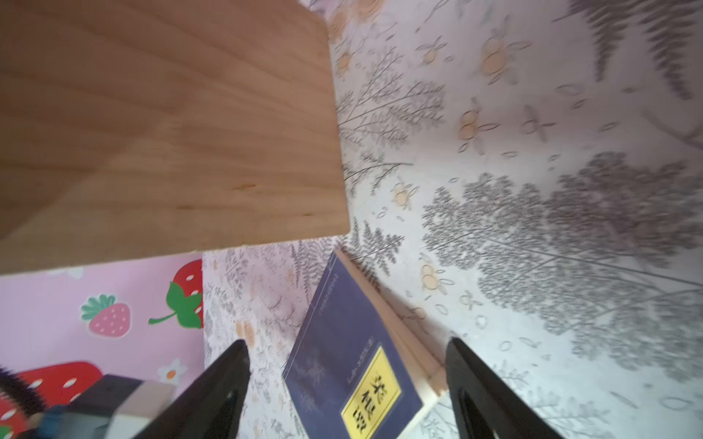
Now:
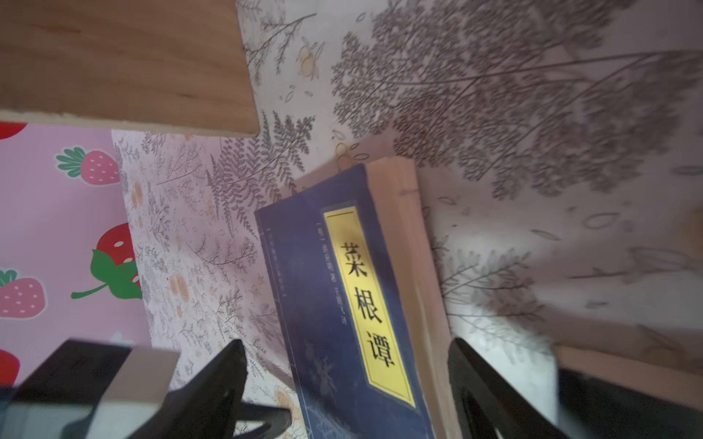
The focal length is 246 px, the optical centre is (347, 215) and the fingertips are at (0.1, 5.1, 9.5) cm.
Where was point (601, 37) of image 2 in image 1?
[668, 262]
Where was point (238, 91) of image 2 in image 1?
[339, 202]
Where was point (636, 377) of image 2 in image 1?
out of view
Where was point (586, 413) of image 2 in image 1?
out of view
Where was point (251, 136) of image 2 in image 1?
[342, 234]
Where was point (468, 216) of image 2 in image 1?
[549, 361]
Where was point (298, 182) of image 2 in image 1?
[382, 283]
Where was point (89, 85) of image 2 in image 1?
[256, 222]
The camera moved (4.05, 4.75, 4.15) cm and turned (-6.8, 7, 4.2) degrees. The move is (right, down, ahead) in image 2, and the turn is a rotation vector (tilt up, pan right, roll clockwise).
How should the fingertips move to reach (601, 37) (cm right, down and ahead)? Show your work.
Match in image 1: (668, 262)
Lens distortion: small, but non-square pixels can throw off triangulation
Depth by eye ≈ 7.6 cm
Right of the camera ≈ 7.9 cm
Down from the camera ≈ -5.1 cm
Offset = (right, down, depth) - fingertips = (7.9, -5.1, 7.6) - (0.1, 5.1, 9.5) = (7.8, -10.2, -1.9) cm
Between the fingers? no
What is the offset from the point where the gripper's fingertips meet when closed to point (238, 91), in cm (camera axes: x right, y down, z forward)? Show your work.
Match in image 1: (339, 202)
Lens distortion: small, but non-square pixels can throw off triangulation
Depth by eye ≈ 17.7 cm
Right of the camera ≈ -7.8 cm
Down from the camera ≈ -8.3 cm
Offset = (right, down, depth) - fingertips = (-7.8, -8.3, 17.7) - (0.1, 5.1, 9.5) = (-7.9, -13.4, 8.2) cm
Between the fingers? no
